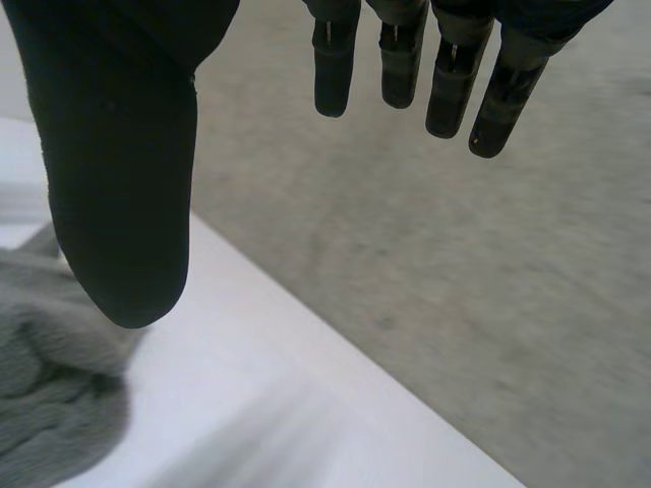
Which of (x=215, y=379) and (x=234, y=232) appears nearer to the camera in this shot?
(x=215, y=379)

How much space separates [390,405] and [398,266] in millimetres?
218

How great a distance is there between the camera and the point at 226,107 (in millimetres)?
789

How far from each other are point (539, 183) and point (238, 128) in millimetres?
538

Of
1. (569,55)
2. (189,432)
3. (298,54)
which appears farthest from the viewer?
(298,54)

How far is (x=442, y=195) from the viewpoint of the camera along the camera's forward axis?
2.099 feet

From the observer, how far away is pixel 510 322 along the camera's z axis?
2.007 feet

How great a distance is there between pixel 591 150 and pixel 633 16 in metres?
0.178

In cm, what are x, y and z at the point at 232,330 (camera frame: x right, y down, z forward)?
(-12.3, 12.4, 55.1)

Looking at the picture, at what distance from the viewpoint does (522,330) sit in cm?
60.5

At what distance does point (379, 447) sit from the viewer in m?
0.520

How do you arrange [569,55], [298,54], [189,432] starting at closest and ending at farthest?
1. [189,432]
2. [569,55]
3. [298,54]

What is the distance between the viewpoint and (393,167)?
66.9 cm

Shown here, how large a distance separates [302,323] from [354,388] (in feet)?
0.449

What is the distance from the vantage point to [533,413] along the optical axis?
0.606 metres

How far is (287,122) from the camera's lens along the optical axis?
0.740 metres

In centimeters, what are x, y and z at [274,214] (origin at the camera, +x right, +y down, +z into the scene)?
(-9.0, -5.1, 76.0)

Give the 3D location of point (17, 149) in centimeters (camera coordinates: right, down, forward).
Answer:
(-48.9, -14.6, 63.8)

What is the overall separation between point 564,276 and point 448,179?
0.723 ft

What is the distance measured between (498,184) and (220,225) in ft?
1.698

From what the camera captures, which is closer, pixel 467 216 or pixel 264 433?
pixel 264 433

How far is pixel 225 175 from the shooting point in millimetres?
798

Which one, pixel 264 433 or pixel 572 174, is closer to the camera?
pixel 264 433
